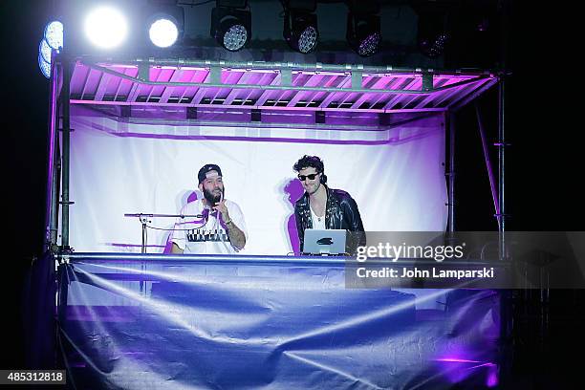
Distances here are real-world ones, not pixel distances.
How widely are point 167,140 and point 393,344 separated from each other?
4554mm

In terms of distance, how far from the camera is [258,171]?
9547mm

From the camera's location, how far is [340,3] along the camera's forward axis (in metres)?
8.41

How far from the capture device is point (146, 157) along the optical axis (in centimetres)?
927

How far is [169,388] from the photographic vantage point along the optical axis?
19.0 ft

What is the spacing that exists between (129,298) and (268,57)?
3595 mm

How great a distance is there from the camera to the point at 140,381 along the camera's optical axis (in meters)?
5.77

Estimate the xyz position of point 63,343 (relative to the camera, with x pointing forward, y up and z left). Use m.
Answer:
(5.70, -1.18, 1.81)

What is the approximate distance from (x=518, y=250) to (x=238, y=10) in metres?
4.62

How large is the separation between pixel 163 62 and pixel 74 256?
2.37 meters

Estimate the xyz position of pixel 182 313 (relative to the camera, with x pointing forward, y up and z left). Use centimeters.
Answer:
(585, -96, 90)

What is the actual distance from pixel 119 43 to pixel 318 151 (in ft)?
10.9

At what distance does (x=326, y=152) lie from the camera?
9672 mm

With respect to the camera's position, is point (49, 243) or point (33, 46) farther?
point (33, 46)

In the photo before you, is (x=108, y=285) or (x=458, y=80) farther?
(x=458, y=80)

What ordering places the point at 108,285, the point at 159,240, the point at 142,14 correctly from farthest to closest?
the point at 159,240 → the point at 142,14 → the point at 108,285

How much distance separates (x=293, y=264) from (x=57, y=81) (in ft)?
10.4

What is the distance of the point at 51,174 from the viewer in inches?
263

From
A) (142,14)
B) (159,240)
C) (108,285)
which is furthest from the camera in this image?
(159,240)

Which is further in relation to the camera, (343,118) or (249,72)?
(343,118)

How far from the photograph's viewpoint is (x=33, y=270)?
6.04 meters

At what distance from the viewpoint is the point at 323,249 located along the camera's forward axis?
7961mm

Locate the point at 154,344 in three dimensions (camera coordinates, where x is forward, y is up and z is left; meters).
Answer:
(5.80, -1.21, 1.11)
